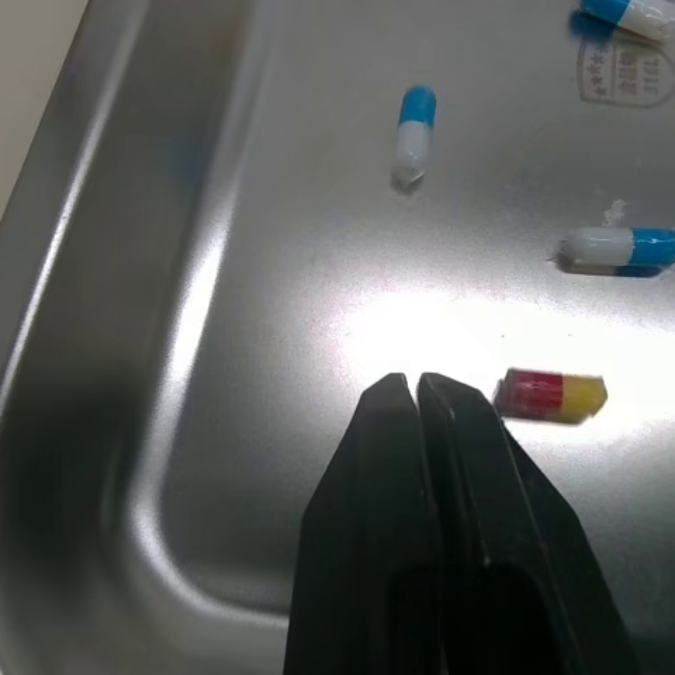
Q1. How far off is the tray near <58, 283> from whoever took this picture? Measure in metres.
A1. Somewhere near 0.090 m.

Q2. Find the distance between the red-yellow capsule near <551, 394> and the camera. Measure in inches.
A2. About 4.0 in.

